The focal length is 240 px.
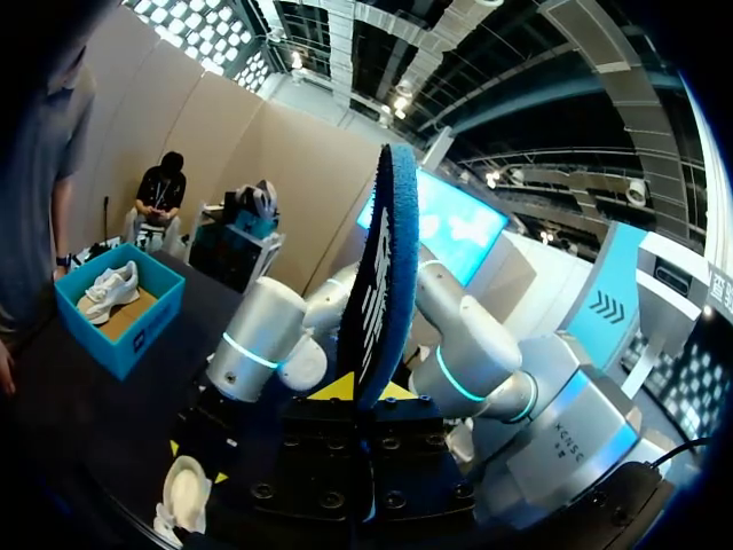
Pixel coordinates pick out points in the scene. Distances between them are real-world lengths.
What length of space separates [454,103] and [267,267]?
532.9 centimetres

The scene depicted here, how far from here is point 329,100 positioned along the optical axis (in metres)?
5.095

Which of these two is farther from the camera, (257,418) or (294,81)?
(294,81)

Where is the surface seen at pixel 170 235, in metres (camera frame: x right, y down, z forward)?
(-1.618, -0.378, 1.510)

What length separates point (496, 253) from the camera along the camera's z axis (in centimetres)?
217.6

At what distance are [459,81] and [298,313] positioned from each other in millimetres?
5466

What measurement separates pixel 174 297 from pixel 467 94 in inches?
217.35

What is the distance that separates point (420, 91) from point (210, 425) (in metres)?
6.367

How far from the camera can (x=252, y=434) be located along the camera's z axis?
47.8 centimetres

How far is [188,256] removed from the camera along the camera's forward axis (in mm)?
1868

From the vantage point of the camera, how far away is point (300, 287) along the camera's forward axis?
2.418 meters

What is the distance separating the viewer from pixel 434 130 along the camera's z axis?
577.0cm

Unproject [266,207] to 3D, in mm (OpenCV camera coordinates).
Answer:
(-753, -558, 1689)

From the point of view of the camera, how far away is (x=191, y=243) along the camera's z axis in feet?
6.017

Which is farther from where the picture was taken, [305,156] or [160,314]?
[305,156]

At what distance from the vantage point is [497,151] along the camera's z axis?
484.0cm

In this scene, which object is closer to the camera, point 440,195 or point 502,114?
point 440,195

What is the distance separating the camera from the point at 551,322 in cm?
198.9

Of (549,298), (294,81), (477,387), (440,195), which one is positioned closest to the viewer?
(477,387)

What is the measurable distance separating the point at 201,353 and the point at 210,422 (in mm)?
419

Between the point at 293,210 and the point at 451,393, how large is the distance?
2242 millimetres

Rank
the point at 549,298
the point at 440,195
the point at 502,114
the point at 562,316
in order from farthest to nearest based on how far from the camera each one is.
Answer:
the point at 502,114 > the point at 549,298 > the point at 562,316 > the point at 440,195

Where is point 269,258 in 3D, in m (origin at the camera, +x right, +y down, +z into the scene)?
(-0.848, -0.201, 2.044)
